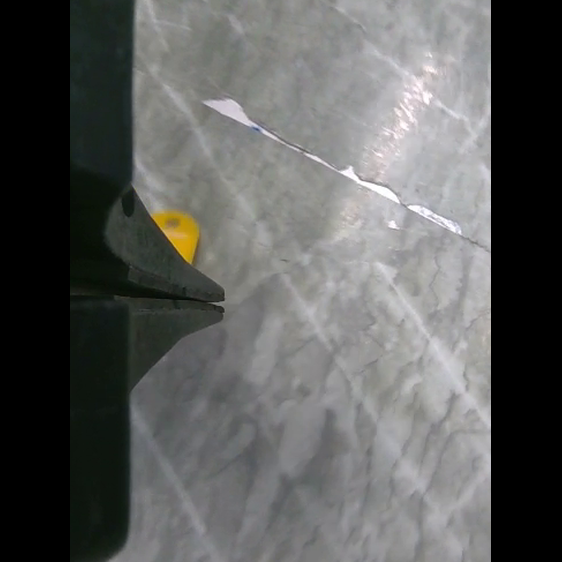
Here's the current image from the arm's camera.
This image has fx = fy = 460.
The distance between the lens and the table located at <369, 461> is 14 cm.
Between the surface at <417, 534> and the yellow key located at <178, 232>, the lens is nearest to the surface at <417, 534>.
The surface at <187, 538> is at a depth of 16 cm.
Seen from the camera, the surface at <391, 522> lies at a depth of 14 cm.
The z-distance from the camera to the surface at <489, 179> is 15 cm.
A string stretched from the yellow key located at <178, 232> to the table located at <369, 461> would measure 11 cm.
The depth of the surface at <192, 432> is 16 cm.
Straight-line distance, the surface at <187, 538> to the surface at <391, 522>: 7 cm.
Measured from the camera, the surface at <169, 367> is 17 cm away.
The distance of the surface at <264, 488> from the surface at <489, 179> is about 13 cm.
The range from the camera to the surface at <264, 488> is 15 cm.
